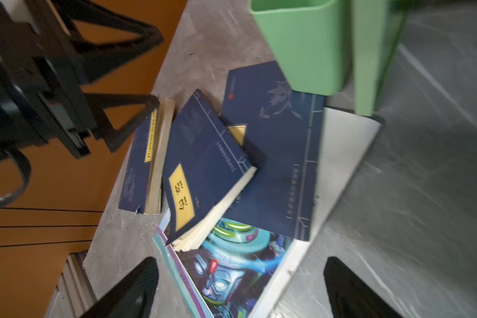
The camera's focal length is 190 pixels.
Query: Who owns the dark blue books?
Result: Can't tell from the photo
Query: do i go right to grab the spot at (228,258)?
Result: No.
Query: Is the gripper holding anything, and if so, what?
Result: Nothing that can be seen
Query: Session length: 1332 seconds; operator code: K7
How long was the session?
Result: The session lasted 1332 seconds.
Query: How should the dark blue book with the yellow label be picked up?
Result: Grip it firmly by the spine
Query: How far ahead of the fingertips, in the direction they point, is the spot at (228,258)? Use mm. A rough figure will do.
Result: 79 millimeters along the approach axis.
